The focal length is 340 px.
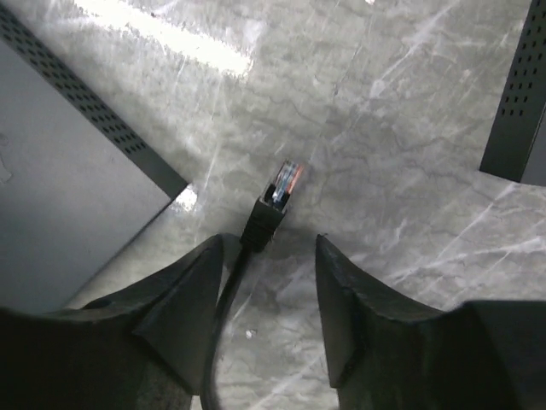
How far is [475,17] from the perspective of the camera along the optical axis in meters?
0.129

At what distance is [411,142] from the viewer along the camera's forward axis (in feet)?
0.467

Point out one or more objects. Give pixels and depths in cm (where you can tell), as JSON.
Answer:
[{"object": "black cable", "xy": [227, 308]}, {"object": "flat black switch", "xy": [60, 197], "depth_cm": 11.8}, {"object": "marbled tabletop", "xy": [384, 171], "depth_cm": 14.6}]

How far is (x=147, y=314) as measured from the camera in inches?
2.71

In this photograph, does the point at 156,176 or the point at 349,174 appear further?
the point at 349,174

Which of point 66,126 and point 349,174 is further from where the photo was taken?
point 349,174

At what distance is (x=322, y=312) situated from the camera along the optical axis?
4.71 inches

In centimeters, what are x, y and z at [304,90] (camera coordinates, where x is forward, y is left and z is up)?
(13.5, -1.0, 4.5)

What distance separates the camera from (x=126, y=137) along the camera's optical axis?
0.421 feet

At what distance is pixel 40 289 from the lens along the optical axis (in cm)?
12.8

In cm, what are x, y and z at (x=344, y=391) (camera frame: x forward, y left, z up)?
(7.9, -1.5, -4.5)

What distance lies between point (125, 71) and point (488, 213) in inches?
6.59

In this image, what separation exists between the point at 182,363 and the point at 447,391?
0.237 feet

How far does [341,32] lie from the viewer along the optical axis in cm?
12.9

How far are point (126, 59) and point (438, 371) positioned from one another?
0.461 ft

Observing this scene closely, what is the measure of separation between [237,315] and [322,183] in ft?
0.251

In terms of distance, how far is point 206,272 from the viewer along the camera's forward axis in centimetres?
11.5
